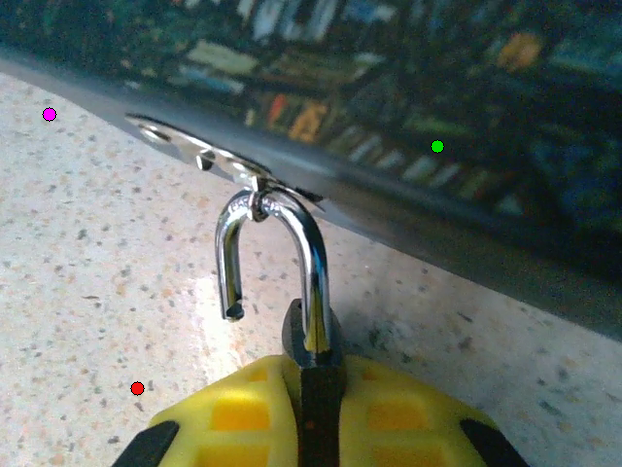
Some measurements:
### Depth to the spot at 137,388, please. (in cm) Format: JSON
{"estimate_cm": 12.2}

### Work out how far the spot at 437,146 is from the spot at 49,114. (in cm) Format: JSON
{"estimate_cm": 17.9}

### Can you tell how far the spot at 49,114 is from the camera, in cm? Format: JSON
{"estimate_cm": 16.2}

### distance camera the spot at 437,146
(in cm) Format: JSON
{"estimate_cm": 4.5}

